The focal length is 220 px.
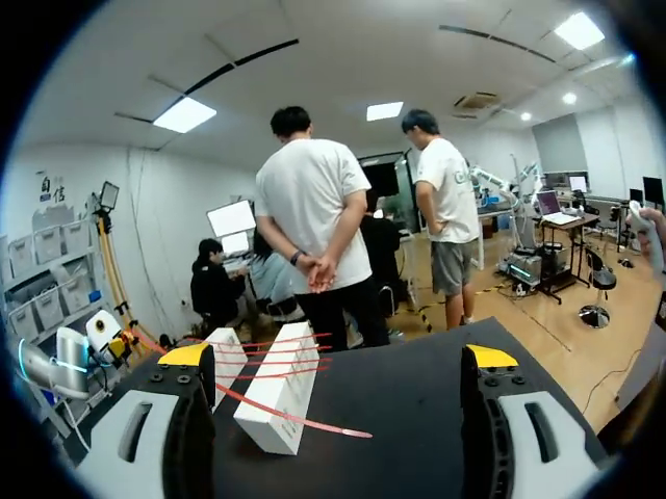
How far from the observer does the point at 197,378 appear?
0.066 meters

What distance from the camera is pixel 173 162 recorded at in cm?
245.6

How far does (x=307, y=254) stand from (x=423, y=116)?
104.0 cm

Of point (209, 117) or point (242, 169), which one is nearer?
point (209, 117)

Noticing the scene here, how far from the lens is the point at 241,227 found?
2.428 metres

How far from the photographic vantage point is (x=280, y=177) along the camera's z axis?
84.0cm

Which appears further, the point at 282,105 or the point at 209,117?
the point at 282,105

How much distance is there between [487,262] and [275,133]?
3088 mm

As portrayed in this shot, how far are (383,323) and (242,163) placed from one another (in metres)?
4.723

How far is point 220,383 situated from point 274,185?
747 millimetres

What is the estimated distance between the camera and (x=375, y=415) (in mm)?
305

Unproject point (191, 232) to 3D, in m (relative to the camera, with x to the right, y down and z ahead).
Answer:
(-2.276, -0.341, 2.847)

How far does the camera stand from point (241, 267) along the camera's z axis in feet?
6.728

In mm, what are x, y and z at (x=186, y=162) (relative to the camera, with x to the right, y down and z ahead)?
(-2520, -1521, 2764)

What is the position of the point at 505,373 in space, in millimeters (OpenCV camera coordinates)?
(72, 52, 64)

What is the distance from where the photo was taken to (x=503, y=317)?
1.468 m

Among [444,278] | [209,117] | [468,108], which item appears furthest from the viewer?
[468,108]

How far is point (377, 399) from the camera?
0.341m

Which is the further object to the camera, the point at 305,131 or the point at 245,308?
the point at 245,308

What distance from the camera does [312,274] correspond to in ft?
2.645

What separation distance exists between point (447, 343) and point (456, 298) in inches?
37.71

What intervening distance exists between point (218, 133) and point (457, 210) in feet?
10.606

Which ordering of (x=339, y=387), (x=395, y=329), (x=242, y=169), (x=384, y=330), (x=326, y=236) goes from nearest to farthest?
(x=339, y=387) → (x=326, y=236) → (x=384, y=330) → (x=395, y=329) → (x=242, y=169)
